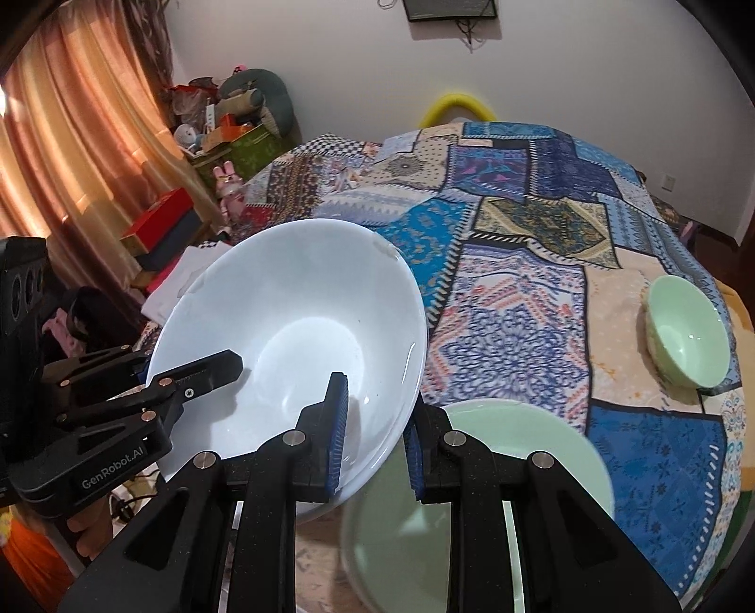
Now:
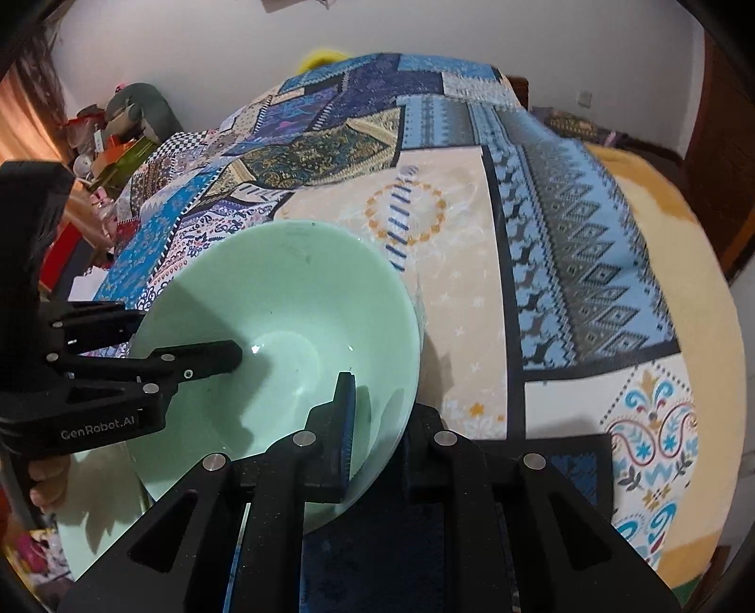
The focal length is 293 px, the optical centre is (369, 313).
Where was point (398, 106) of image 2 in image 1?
[601, 203]
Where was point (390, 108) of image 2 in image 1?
[596, 202]
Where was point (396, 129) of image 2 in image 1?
[605, 224]
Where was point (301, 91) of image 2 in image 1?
[489, 142]
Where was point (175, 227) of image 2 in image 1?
[456, 250]
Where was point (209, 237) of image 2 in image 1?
[531, 279]
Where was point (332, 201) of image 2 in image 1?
[618, 286]
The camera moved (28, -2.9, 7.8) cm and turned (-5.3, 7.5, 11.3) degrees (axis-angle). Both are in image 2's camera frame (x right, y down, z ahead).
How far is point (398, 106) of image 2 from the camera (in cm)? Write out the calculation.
Same point in image 1: (601, 203)
Lens distortion: too large to triangulate
Depth ≈ 32.4 cm
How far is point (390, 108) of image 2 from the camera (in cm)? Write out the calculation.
Same point in image 1: (596, 202)
Lens distortion: too large to triangulate
Depth ≈ 32.8 cm
